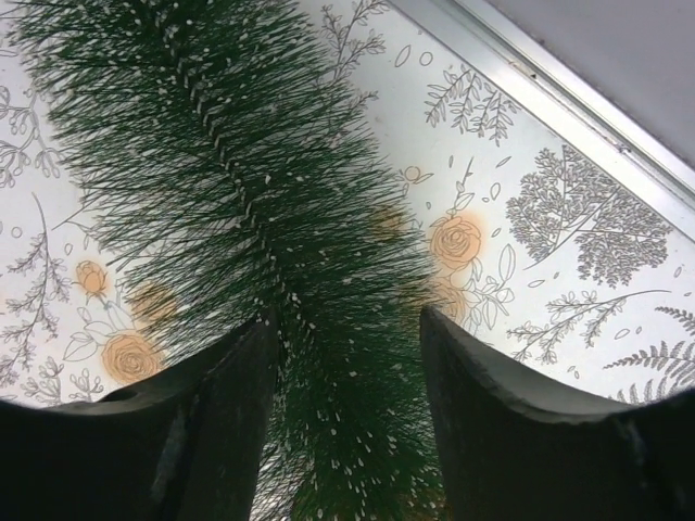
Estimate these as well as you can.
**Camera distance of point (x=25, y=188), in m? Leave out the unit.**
0.234

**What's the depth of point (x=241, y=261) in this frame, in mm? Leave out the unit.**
224

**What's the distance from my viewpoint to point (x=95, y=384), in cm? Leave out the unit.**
26.5

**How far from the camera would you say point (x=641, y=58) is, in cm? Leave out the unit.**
19.2

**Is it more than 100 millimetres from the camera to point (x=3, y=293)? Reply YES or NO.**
YES

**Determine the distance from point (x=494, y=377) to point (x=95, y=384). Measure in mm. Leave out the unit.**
268

